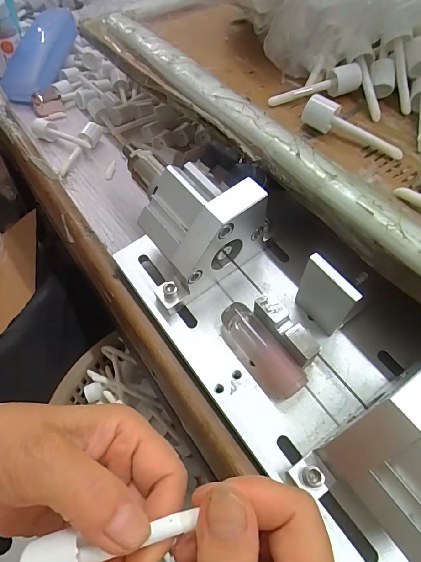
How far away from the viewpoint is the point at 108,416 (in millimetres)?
162

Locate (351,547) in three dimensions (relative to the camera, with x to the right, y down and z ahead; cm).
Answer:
(7.7, 14.6, 19.7)

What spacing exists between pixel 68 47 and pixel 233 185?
418 millimetres

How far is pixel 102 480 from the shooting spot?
129 millimetres

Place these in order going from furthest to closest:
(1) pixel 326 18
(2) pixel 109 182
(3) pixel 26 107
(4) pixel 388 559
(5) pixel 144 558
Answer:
(3) pixel 26 107 → (2) pixel 109 182 → (1) pixel 326 18 → (4) pixel 388 559 → (5) pixel 144 558

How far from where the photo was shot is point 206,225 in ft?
0.74

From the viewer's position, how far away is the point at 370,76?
288 mm

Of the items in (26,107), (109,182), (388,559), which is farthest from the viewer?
(26,107)

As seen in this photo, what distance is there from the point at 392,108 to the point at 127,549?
337 mm

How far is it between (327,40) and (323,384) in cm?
26.4

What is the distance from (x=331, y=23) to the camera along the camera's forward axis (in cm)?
27.8

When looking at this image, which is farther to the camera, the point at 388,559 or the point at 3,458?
the point at 388,559

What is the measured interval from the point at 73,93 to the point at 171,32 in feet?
0.49

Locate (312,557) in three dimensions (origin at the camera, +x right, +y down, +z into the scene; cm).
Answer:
(3.3, 9.0, 11.7)

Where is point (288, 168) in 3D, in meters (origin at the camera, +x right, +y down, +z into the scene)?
(0.052, -0.074, 0.237)

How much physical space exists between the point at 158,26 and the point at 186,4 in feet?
0.16

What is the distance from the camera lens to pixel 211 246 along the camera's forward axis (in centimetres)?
23.2

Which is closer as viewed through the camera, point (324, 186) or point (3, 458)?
point (3, 458)

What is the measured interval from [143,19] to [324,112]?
9.40 inches

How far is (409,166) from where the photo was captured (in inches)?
9.83

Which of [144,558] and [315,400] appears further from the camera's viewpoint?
[315,400]

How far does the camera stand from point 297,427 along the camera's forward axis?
0.23 m

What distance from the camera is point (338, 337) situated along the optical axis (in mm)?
251
